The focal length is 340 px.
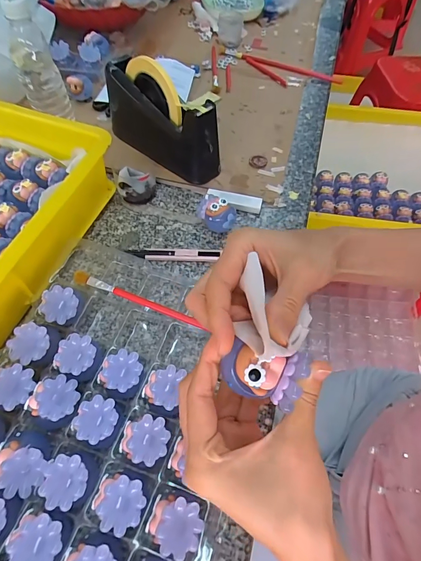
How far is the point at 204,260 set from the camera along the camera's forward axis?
0.44m

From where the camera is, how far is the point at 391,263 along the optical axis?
0.29 meters

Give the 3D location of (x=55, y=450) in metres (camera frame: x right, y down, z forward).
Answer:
(-0.138, 0.152, 0.304)

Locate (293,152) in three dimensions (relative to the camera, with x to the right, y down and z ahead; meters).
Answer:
(0.137, -0.212, 0.563)

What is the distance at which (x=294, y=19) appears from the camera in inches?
32.01

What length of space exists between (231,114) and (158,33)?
1.140 ft

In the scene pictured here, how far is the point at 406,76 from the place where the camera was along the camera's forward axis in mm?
1150

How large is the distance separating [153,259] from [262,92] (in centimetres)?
42.1

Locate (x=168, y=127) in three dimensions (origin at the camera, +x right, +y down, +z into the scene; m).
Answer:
(-0.060, -0.219, 0.488)

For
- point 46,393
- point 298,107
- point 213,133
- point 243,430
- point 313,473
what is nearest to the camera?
point 313,473

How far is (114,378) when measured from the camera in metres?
0.32

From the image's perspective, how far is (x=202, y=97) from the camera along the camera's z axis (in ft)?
2.06

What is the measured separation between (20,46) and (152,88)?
7.32 inches

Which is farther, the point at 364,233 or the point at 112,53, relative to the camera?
the point at 112,53

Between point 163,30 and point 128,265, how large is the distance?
65.5cm

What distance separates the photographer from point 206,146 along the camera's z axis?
47.9 cm

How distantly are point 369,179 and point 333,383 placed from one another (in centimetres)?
54.9

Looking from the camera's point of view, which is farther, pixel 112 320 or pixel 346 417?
pixel 346 417

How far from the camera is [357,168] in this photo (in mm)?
1010

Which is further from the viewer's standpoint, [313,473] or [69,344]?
[69,344]

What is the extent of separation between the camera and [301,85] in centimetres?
67.3

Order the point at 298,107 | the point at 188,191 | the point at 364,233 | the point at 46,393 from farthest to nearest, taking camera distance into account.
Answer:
the point at 298,107, the point at 188,191, the point at 46,393, the point at 364,233

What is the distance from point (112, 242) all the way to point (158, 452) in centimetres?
27.4
